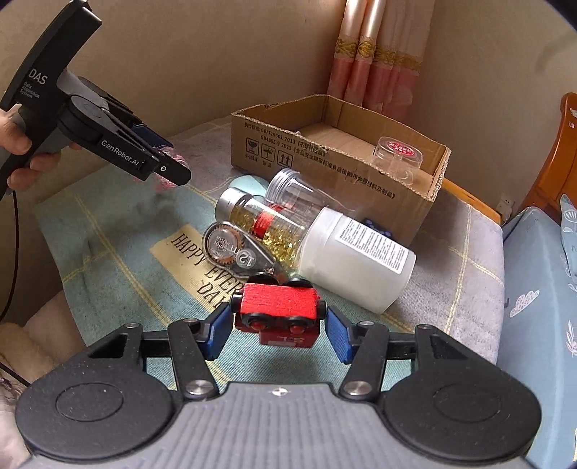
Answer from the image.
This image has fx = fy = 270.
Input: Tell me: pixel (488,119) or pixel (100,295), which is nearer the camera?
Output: Pixel (100,295).
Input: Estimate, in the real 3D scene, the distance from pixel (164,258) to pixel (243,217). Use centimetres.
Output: 8.3 centimeters.
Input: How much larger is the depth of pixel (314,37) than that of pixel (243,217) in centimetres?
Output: 30.7 centimeters.
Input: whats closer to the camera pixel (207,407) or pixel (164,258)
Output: Pixel (207,407).
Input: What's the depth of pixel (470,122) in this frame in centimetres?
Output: 91.8 centimeters.
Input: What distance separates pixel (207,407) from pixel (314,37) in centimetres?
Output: 77.2 centimeters.
